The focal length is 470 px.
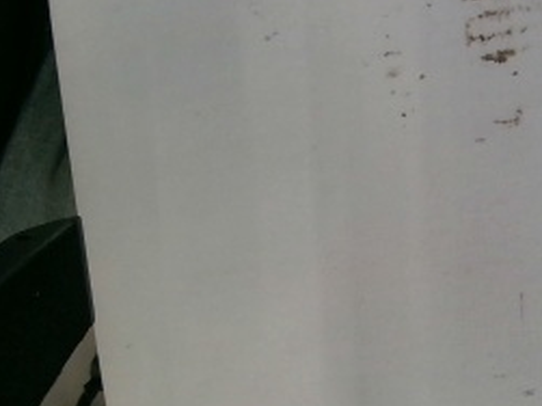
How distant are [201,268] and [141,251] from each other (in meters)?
0.036

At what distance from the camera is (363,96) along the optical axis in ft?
0.814

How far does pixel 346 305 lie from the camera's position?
0.255 metres

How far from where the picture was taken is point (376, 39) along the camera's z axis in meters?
0.246

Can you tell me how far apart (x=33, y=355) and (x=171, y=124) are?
19.8 cm

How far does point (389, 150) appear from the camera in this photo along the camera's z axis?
248 mm

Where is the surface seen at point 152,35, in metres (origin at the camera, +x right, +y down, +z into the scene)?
(-0.065, -0.092, 0.258)

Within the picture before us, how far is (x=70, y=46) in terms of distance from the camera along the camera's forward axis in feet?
0.864

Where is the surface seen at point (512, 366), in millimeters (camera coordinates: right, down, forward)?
(129, 87, 247)

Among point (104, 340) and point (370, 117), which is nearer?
point (370, 117)

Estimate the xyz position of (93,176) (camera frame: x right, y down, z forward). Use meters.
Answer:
(-0.100, -0.015, 0.266)

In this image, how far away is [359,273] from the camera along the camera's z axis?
25.3 centimetres

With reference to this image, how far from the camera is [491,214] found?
0.801 ft

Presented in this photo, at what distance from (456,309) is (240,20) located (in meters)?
0.194

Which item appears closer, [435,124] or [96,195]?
[435,124]

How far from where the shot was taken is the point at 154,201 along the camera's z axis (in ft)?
0.865

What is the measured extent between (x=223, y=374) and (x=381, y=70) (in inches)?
7.41

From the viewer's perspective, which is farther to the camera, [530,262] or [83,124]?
[83,124]

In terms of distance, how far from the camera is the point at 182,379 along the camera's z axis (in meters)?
0.268

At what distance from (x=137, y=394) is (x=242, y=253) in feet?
0.341

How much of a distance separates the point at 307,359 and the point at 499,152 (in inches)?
5.95
